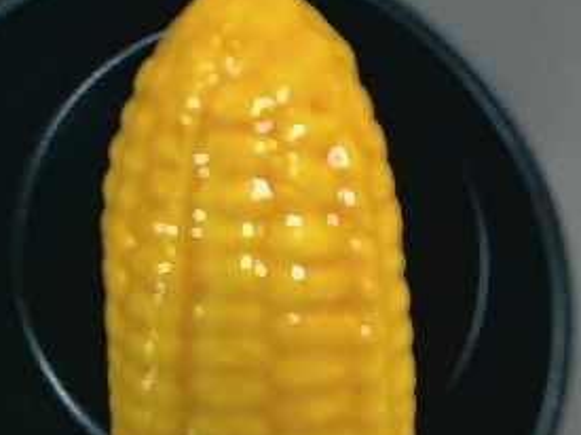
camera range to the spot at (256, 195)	12.8 centimeters.
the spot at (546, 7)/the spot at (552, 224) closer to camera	The spot at (552, 224).
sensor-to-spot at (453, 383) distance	31.1 centimeters.
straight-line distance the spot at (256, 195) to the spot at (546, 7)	20.3 centimeters.
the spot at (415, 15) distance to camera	22.2 centimeters.
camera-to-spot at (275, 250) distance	12.7 centimeters.
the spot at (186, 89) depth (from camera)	13.1 centimeters.
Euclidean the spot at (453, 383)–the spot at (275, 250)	19.6 centimeters.
